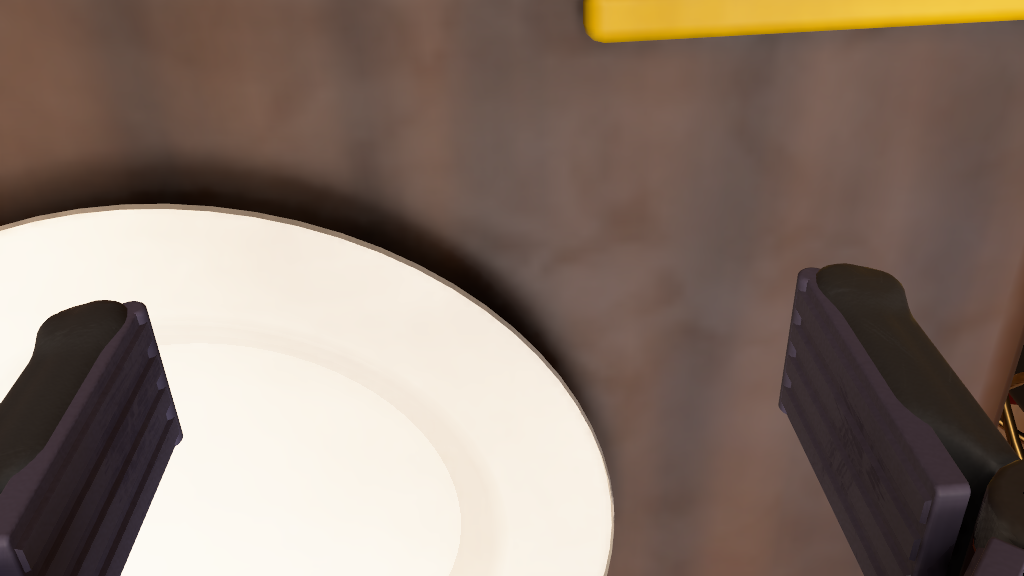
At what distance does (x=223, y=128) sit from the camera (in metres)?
0.19

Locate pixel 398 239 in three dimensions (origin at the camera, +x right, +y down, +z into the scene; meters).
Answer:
(-0.025, -0.011, 0.210)

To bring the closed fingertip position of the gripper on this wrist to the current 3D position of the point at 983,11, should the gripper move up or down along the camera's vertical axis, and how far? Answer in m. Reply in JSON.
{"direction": "up", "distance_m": 0.063}

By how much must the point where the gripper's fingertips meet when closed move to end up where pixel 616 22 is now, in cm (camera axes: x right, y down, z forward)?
(2.4, -6.1, 4.2)

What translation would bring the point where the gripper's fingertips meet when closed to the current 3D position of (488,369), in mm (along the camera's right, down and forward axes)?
(-1, 8, 80)

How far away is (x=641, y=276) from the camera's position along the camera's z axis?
0.22m

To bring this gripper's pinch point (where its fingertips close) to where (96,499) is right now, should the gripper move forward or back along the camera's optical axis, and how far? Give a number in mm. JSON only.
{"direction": "back", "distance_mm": 24}

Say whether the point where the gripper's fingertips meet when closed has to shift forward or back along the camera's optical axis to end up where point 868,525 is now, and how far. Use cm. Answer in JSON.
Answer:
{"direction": "back", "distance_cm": 2.4}

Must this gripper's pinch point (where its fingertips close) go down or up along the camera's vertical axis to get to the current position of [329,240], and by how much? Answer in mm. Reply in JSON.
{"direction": "up", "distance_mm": 20}

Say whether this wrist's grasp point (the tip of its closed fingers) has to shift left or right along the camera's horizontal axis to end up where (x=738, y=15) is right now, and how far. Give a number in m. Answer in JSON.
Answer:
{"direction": "right", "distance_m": 0.047}

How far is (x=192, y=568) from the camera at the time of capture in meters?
0.26

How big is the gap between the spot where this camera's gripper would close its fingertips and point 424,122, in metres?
0.08

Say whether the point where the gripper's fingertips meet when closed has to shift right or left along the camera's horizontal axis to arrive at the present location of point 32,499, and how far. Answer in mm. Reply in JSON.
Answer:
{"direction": "left", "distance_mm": 45}

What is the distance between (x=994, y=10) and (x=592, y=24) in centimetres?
7.7

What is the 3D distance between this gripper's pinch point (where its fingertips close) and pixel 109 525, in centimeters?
5.2

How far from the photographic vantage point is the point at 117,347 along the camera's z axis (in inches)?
4.79

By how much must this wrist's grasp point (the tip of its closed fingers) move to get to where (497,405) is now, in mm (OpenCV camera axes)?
(1, 17, 86)

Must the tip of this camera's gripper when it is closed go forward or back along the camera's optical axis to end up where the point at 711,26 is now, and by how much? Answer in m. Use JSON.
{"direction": "forward", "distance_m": 0.043}
